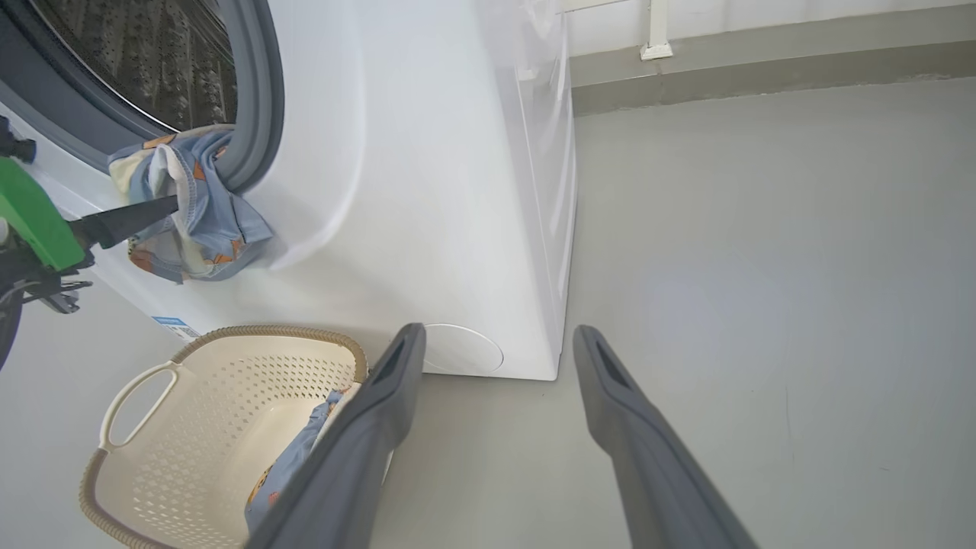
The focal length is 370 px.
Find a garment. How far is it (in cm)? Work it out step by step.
Position in the image: (207, 213)
Edge pixels: (173, 135), (210, 280)
Apparent span = √((210 - 173)² + (280 - 135)²) = 150 px
Actual span ≈ 13.2 cm
Depth = focal length · actual span / apparent span = 370 · 13.2 / 150 = 32.6 cm
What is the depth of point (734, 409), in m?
0.38
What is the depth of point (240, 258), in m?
0.35
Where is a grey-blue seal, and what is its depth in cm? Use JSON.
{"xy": [264, 91], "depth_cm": 25.1}
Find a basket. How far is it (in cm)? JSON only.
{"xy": [266, 332], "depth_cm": 44.3}
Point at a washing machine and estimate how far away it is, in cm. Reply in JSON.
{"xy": [441, 190], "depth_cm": 25.9}
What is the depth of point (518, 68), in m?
0.22
